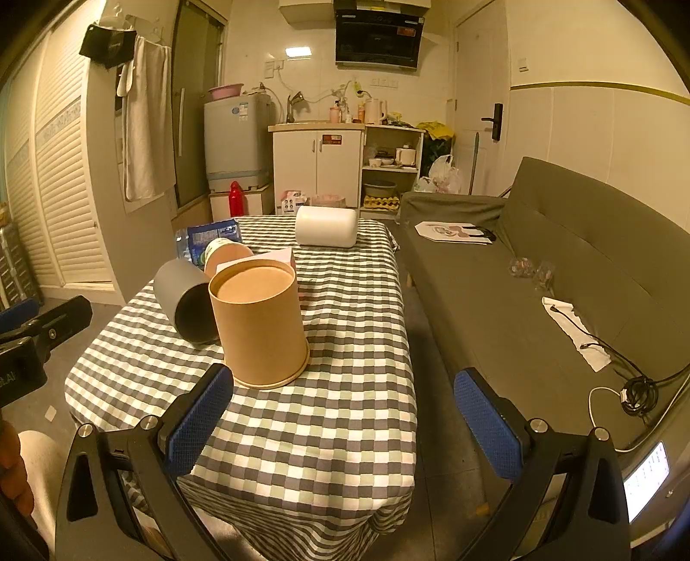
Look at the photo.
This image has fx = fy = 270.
The grey sofa at pixel (489, 295) from the spot at pixel (225, 253), distance? (Unit: cm)
=> 70.9
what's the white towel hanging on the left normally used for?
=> drying hands or body
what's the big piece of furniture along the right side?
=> It's a grey-green sofa.
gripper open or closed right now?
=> The gripper is open.
Find the distance between the white cup at pixel (326, 227) and the spot at pixel (331, 86). (Unit: cm)
=> 219.6
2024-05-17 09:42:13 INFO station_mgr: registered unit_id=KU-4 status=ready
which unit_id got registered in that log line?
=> The registered unit_id is KU-4.
